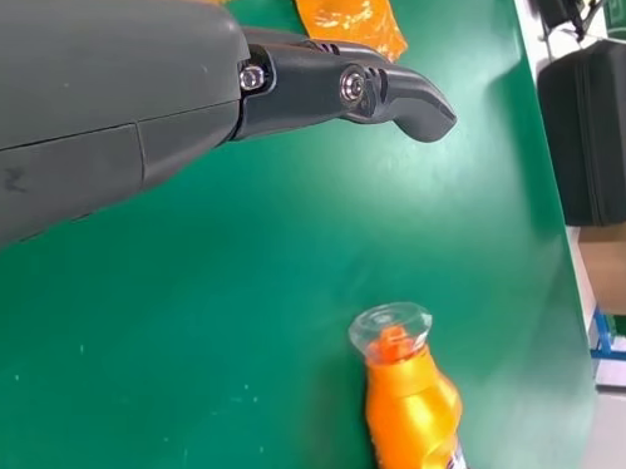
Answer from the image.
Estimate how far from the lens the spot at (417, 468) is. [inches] roughly 14.7 in
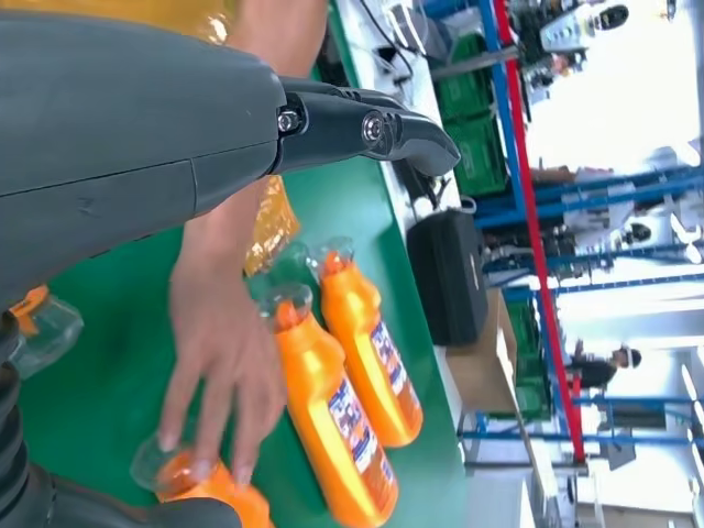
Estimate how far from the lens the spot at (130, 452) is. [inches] roughly 13.2 in
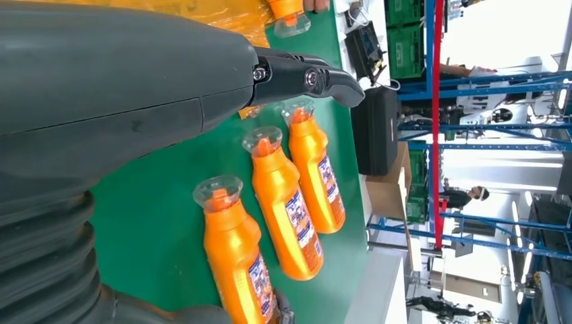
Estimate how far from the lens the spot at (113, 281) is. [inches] roughly 11.6 in
